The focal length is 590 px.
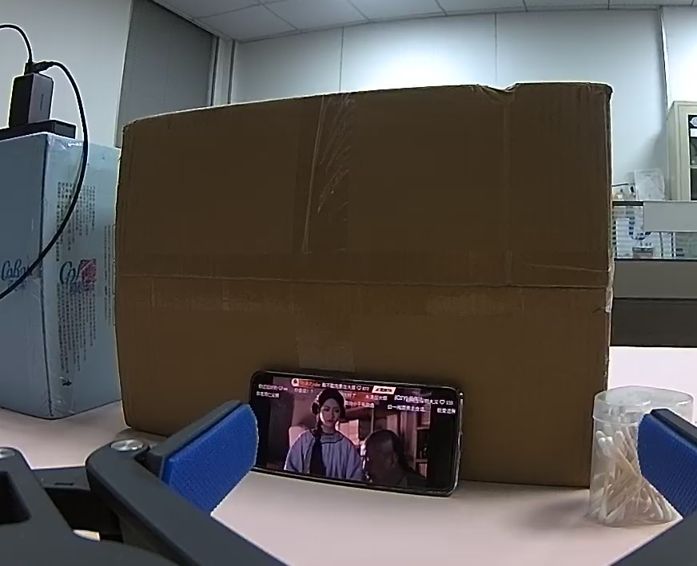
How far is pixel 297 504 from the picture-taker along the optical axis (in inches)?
14.50

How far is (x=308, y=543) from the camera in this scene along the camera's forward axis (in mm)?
315

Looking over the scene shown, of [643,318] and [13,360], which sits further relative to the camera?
[643,318]

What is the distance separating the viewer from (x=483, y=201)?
388 mm

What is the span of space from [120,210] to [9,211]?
0.140 meters

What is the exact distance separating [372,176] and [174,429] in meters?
0.275

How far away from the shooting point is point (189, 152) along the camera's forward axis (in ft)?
1.568

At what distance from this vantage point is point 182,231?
480mm

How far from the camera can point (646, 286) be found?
189.1 centimetres

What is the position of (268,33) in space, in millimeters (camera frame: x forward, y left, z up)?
(4464, 686, 1961)

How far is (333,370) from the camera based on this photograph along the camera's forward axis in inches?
17.12

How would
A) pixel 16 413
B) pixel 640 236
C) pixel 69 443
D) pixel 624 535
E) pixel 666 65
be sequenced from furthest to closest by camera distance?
pixel 666 65 → pixel 640 236 → pixel 16 413 → pixel 69 443 → pixel 624 535

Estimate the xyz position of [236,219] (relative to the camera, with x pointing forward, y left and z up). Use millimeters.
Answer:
(460, 87, 48)

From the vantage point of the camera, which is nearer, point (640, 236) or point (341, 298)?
point (341, 298)

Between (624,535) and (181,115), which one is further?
(181,115)

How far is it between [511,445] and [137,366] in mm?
324

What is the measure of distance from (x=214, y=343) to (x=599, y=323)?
29.2cm

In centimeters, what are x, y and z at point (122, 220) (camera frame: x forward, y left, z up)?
(50.6, 20.3, 5.3)

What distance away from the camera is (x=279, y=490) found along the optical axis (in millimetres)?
391

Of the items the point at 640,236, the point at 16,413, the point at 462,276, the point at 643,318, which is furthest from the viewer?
the point at 640,236

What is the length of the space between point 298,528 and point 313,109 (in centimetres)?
29.2

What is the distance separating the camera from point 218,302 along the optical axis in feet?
1.538

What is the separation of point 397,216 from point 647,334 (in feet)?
5.839
